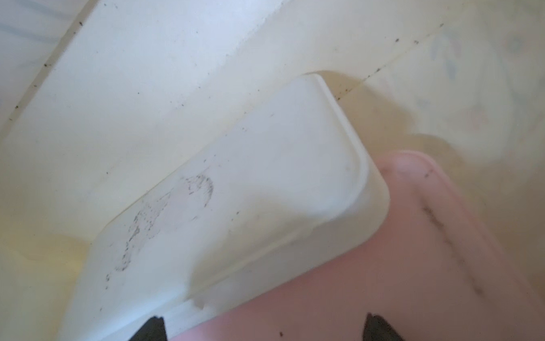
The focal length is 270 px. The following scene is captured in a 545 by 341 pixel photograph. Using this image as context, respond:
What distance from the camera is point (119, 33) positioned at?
13.1 centimetres

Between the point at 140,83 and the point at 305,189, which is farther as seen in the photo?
the point at 140,83

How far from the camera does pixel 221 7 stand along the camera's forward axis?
12.9cm

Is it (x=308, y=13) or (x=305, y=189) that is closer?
(x=305, y=189)

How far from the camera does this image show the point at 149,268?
5.71 inches

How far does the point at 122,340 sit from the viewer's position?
14.1 cm

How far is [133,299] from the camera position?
0.139 m

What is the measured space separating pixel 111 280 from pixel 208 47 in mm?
139

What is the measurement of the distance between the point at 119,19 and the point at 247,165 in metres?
0.087

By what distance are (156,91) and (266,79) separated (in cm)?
6.2

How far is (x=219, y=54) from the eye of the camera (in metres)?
0.143

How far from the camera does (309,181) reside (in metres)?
0.111

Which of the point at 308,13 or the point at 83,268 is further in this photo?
the point at 83,268

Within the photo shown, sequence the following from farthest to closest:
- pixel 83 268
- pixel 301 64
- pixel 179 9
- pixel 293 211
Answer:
pixel 83 268, pixel 301 64, pixel 179 9, pixel 293 211

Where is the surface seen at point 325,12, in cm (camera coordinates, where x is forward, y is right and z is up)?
(13.5, 2.6, 7.1)

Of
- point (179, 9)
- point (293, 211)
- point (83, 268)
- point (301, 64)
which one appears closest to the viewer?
point (293, 211)

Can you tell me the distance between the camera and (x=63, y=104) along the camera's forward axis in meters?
0.148

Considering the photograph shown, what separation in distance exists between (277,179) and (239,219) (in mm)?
24

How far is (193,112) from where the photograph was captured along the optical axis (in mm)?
162

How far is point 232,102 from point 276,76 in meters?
0.029

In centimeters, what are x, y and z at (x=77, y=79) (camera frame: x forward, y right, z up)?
(14.1, -10.3, 4.4)

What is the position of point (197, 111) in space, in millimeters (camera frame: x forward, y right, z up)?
(162, -45, 33)

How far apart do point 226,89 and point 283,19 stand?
0.150 ft
